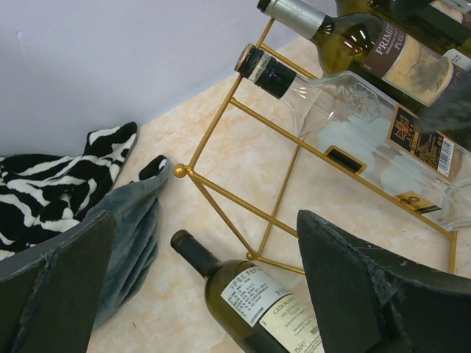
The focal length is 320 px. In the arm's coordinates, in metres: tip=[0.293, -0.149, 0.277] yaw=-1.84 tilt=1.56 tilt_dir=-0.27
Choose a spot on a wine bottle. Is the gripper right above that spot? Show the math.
Wine bottle: at (365, 47)
Where the gripper would land: (287, 321)
Offset right in the image ≈ 0.136 m
Offset up in the image ≈ 0.223 m
Image right, in the arm's axes = (cos(yaw), sin(yaw)) = (cos(-1.84), sin(-1.84)) = (-0.266, -0.964)
Image up, in the arm's axes = (-sin(yaw), cos(yaw)) = (0.964, -0.266)
Move = offset right · image right + offset up · image up = 0.136 · (-0.266, -0.964) + 0.223 · (0.964, -0.266) = (0.179, -0.190) m
Goal = tip + move = (0.293, -0.149) + (0.179, -0.190) = (0.472, -0.339) m
Distance to move = √(0.179² + (-0.190)²) = 0.261 m
Lined up (within 0.02 m)? 0.261 ≥ 0.02, so no
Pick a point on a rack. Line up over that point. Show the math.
Rack: at (182, 170)
Where the gripper would land: (287, 321)
Offset right in the image ≈ -0.045 m
Offset up in the image ≈ 0.091 m
Image right, in the arm's axes = (cos(yaw), sin(yaw)) = (cos(-1.84), sin(-1.84)) = (-0.266, -0.964)
Image up, in the arm's axes = (-sin(yaw), cos(yaw)) = (0.964, -0.266)
Move = offset right · image right + offset up · image up = -0.045 · (-0.266, -0.964) + 0.091 · (0.964, -0.266) = (0.100, 0.019) m
Goal = tip + move = (0.293, -0.149) + (0.100, 0.019) = (0.393, -0.130) m
Distance to move = √(0.100² + 0.019²) = 0.102 m
Lined up already (within 0.02 m)? 0.102 ≥ 0.02, so no
